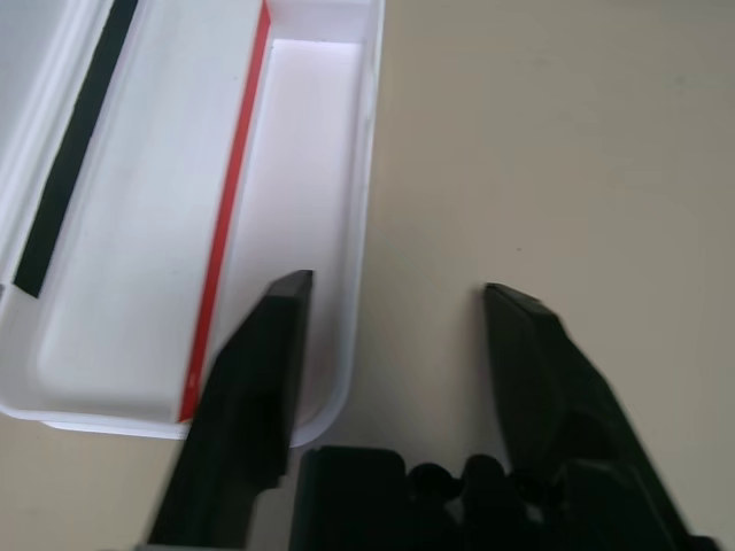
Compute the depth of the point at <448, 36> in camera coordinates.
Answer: 160 mm
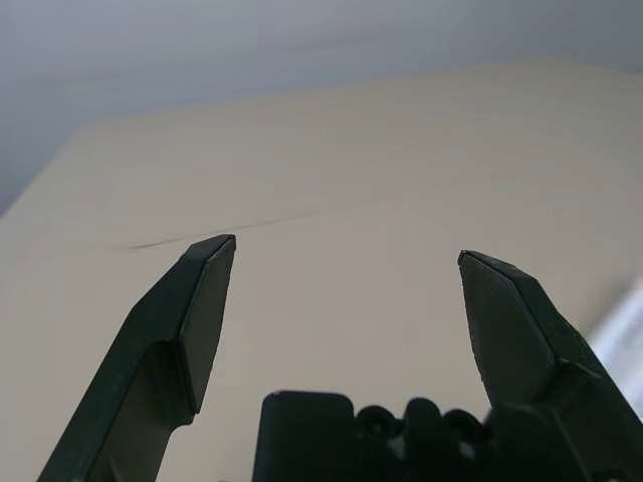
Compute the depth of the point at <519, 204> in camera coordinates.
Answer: 422 mm
